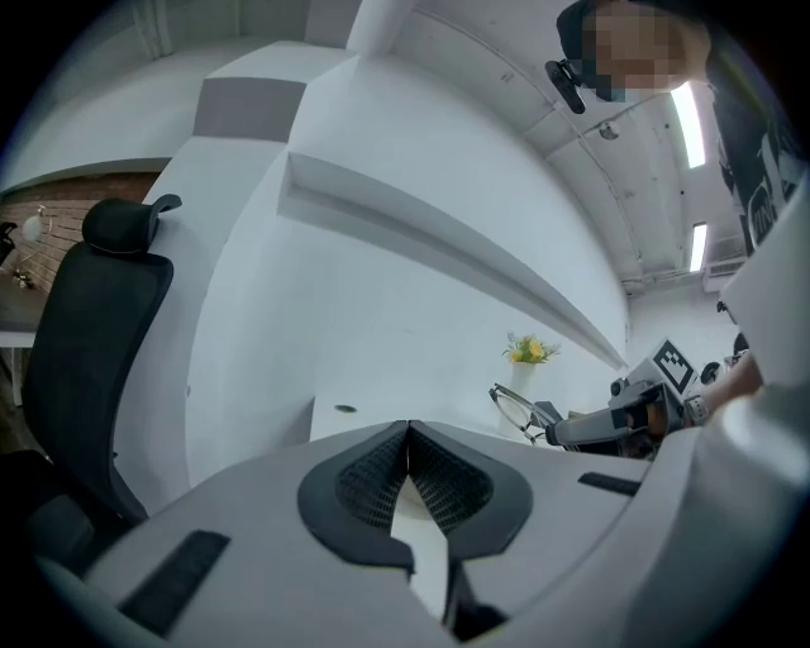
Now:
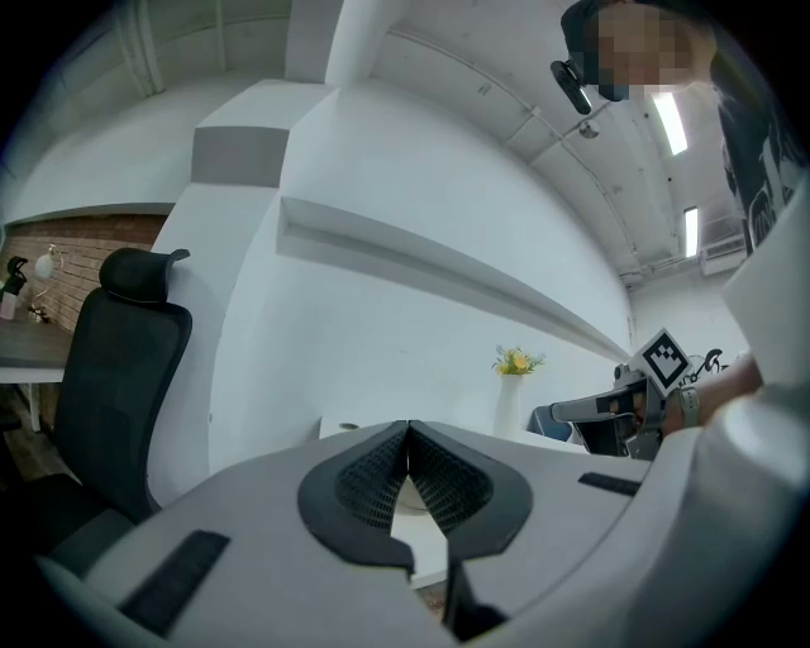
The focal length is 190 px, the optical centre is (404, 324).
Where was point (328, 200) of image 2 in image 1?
[340, 160]
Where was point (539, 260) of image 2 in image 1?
[551, 252]
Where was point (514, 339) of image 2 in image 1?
[524, 329]
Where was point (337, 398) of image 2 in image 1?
[333, 377]
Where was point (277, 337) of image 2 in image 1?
[271, 305]
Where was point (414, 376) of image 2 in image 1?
[418, 359]
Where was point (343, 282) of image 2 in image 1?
[348, 251]
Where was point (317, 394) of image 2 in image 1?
[310, 371]
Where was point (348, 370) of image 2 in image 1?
[347, 347]
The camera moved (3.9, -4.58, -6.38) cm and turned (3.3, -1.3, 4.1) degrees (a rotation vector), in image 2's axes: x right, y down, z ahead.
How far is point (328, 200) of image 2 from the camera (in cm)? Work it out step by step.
In image 1: (340, 160)
Lens distortion: too large to triangulate
Estimated depth ≈ 60.3 cm
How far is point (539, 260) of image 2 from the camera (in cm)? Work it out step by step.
In image 1: (551, 252)
Lens distortion: too large to triangulate
Estimated depth ≈ 108.1 cm
